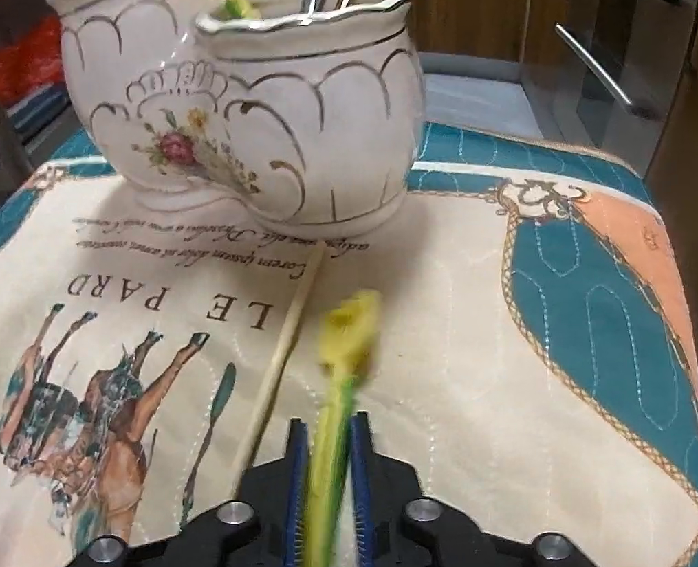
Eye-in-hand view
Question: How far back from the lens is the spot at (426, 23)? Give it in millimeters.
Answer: 1349 millimeters from the camera.

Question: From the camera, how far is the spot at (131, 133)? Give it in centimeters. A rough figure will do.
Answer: Approximately 16 centimeters.

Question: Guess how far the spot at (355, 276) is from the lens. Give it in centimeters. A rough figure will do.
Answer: Its depth is about 17 centimeters.

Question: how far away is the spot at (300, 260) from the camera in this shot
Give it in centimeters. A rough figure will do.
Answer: Somewhere near 18 centimeters.

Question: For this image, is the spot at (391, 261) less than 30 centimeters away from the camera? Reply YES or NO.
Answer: YES

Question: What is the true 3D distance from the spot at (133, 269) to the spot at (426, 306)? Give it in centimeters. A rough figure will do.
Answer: Looks like 13 centimeters.

